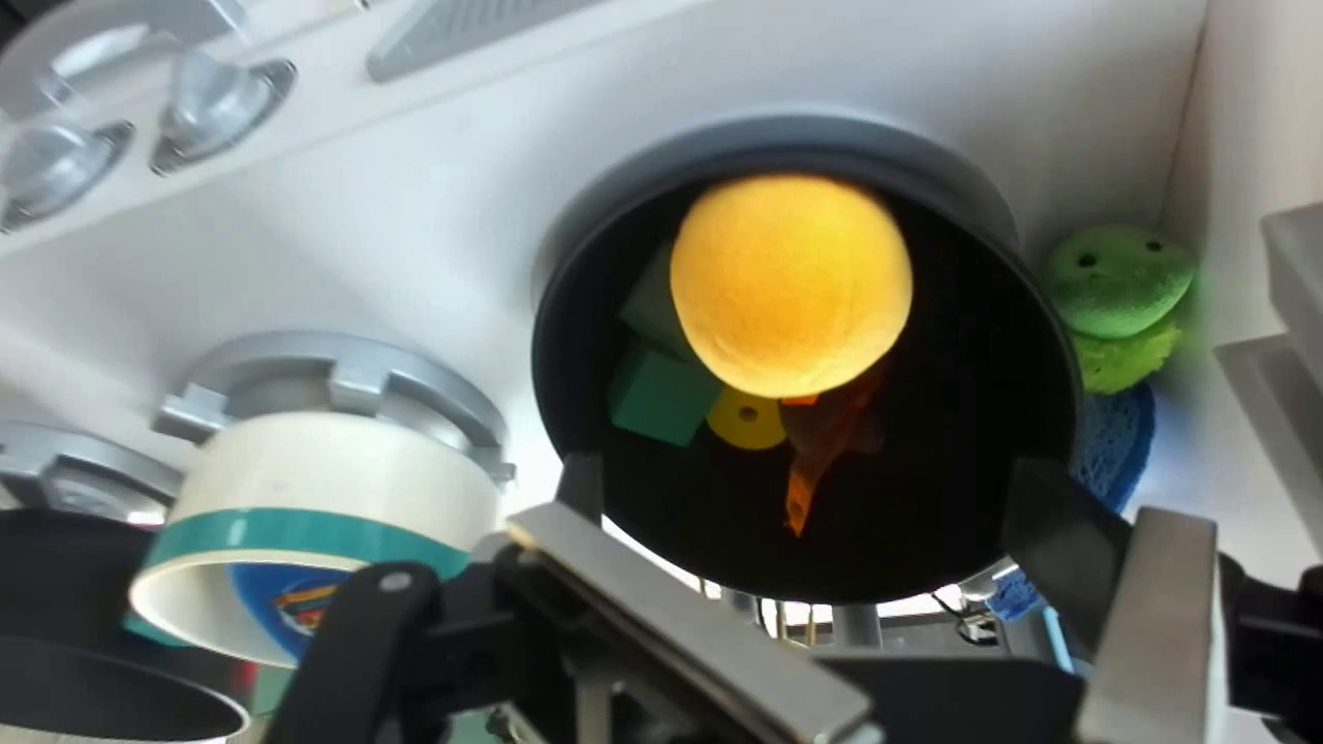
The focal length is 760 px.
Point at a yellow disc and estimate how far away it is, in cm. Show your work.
Location: (741, 416)
Edges: (710, 410), (785, 432)
Apparent size = sqrt((785 - 710)^2 + (432 - 410)^2) = 78 px
Actual size ≈ 3.0 cm
Distance = focal length * actual size / apparent size = 760 * 3.0 / 78 = 29.2 cm
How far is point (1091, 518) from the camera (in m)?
0.134
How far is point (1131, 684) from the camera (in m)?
0.080
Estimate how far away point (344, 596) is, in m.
0.098
